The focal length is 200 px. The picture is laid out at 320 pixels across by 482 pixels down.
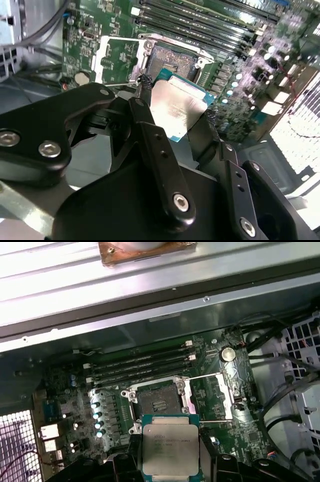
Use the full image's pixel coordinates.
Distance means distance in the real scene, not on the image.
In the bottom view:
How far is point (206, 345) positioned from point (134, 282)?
0.155 metres

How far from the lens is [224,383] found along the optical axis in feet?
0.799

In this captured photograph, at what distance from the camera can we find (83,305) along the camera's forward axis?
1.041ft

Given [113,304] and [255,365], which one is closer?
[113,304]

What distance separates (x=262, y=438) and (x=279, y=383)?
0.287 ft

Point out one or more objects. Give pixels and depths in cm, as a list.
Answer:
- cpu cover [226,392]: 24.2 cm

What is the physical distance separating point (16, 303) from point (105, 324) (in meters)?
0.271

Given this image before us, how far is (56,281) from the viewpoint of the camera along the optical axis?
1.062ft

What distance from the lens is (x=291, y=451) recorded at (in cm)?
29.3

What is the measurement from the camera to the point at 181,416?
15.9 cm

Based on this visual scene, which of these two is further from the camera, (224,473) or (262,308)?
(262,308)

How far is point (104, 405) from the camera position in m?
0.289

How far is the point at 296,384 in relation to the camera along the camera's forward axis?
0.723ft

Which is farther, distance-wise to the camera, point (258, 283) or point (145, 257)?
point (145, 257)

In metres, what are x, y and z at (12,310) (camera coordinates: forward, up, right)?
(0.320, 0.087, -0.239)

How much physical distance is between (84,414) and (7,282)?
9.98 inches

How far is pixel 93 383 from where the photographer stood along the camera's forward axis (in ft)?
0.917

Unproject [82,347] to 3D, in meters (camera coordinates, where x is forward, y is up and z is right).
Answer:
(0.247, 0.021, -0.095)
